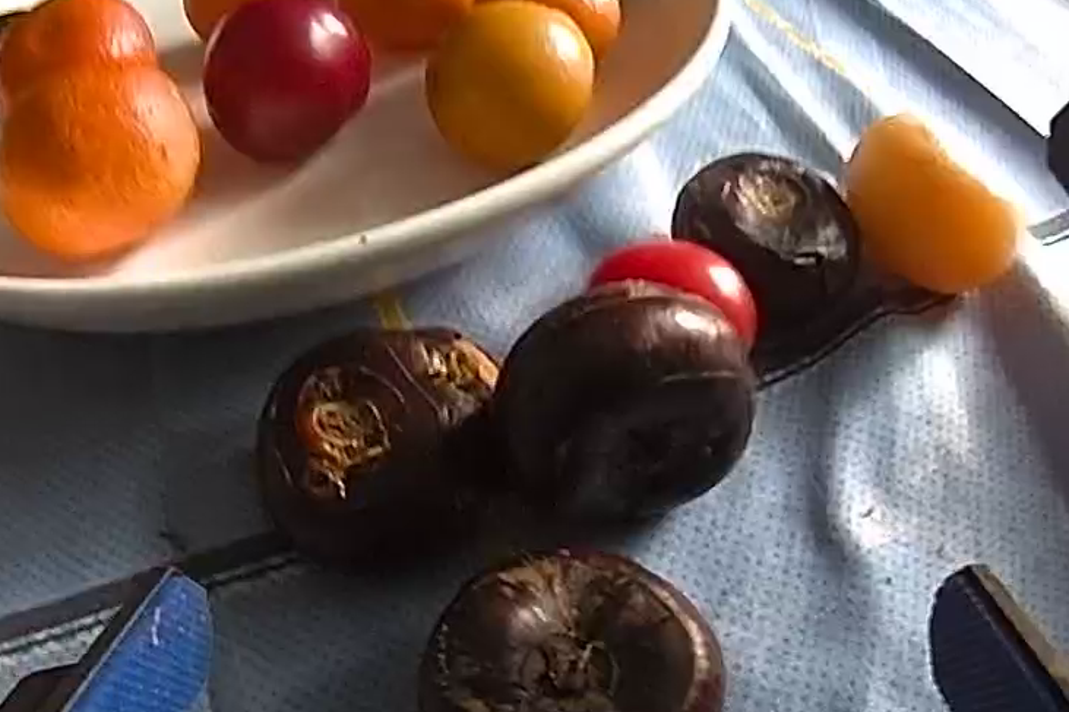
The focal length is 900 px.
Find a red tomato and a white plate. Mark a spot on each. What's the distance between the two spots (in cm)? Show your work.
Red tomato: at (698, 260), depth ≈ 16.3 cm
White plate: at (332, 202), depth ≈ 19.7 cm
Difference across the image ≈ 7.9 cm
Depth difference = 19.7 − 16.3 = 3.4 cm
Distance = √(difference across the image² + depth difference²) = √(7.9² + 3.4²) = 8.6 cm
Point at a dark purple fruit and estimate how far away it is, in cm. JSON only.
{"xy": [568, 677], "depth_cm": 11.3}
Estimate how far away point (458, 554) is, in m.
0.15
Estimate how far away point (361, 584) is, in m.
0.14
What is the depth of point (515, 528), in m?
0.15
